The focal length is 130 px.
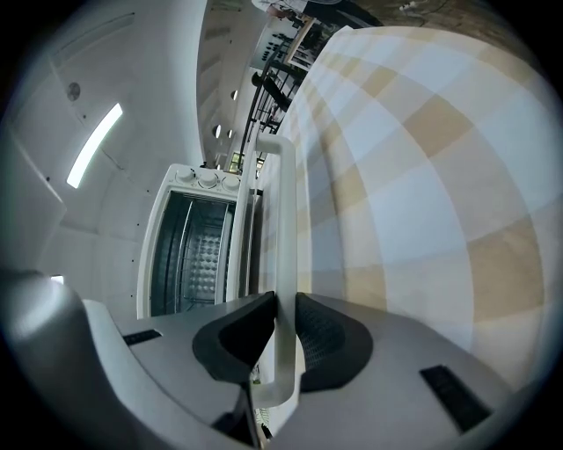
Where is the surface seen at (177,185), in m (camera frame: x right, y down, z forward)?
(-0.270, -0.100, 0.271)

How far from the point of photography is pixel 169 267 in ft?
0.80

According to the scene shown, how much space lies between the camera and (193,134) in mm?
2790

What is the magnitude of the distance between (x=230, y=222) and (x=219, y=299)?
0.602 ft

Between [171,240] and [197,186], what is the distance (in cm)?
14.6

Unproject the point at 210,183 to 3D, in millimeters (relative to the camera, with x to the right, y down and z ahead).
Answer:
(-190, -106, 304)

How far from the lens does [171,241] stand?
0.868ft

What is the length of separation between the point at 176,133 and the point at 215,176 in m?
4.23

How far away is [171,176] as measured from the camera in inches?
10.60

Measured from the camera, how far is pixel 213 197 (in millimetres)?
309

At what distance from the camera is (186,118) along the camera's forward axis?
2258mm

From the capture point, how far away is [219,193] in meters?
0.31

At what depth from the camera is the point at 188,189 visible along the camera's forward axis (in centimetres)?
28.2

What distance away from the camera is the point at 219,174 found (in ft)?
1.07

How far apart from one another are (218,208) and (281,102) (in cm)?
224.2

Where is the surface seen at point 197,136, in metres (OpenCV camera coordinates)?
(-2.427, -2.440, 2.881)
